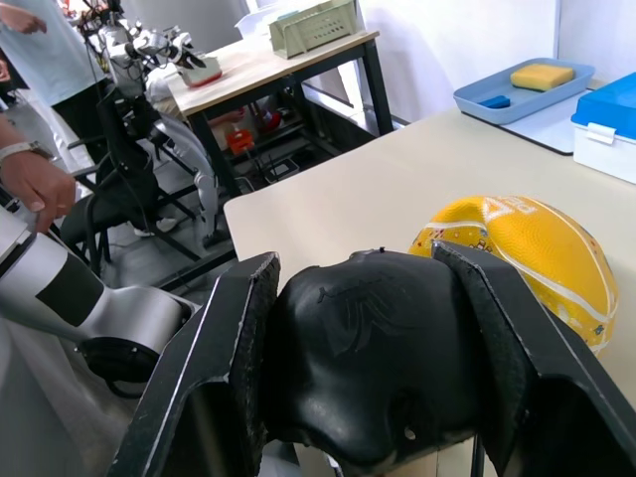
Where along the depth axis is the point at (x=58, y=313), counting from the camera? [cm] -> 31.7 centimetres.
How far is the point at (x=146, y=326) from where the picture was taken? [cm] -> 33.0 centimetres.
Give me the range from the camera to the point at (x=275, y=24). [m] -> 1.436 metres.
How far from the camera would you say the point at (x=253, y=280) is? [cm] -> 7.7 centimetres.
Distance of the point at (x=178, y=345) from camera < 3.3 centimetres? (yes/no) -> No.
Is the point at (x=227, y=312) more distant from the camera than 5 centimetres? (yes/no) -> Yes.
